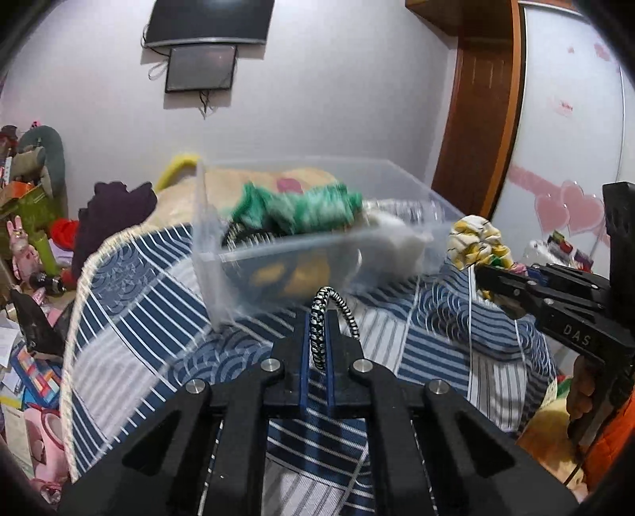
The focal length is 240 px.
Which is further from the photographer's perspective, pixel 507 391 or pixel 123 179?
pixel 123 179

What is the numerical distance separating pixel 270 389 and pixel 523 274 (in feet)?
0.619

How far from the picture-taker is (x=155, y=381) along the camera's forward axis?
12.5cm

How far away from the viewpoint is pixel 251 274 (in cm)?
15.1

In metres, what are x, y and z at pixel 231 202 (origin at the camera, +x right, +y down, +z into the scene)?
(-0.101, -0.064, 0.270)

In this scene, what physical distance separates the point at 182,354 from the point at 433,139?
2.487 meters

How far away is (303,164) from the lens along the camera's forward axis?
277 millimetres

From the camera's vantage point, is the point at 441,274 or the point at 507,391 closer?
the point at 507,391

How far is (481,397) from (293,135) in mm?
1646

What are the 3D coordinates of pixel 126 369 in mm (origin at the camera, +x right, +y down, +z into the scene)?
(-141, 83, 123)

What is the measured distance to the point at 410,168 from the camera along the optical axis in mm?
2057

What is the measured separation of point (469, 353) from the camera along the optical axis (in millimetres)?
185

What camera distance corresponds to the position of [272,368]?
0.246ft

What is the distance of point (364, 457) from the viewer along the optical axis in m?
0.117

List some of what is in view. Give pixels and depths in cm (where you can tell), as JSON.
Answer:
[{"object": "black-and-white braided hair band", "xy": [318, 325]}, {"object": "scrunchie", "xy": [478, 242], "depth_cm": 16.1}, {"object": "blue-and-white patterned bedspread", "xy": [131, 302], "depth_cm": 16.9}, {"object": "clear plastic bin", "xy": [317, 242]}]

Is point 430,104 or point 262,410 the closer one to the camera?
point 262,410

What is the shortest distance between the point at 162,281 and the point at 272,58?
60.56 inches

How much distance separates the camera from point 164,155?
1.168 m
